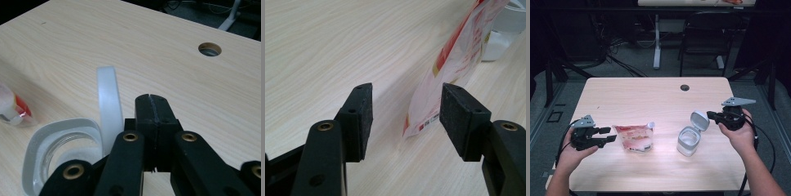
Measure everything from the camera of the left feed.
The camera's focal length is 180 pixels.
Between the point at (3,103) and the lid at (109,103), what's closest to the camera? Answer in a sentence.
Answer: The lid at (109,103) is closest.
Between the point at (3,152) and the point at (215,23), what's closest to the camera? Answer in a sentence.
Answer: The point at (3,152) is closest.
Between the point at (192,51) and the point at (91,110), what's closest to the camera? Answer in a sentence.
Answer: The point at (91,110) is closest.
Between the point at (201,121) and the point at (98,62), what's closest to the camera? Answer in a sentence.
Answer: The point at (201,121) is closest.
The point at (98,62) to the lid at (109,103), how far? Answer in a sentence.
Answer: That's roughly 31 cm.
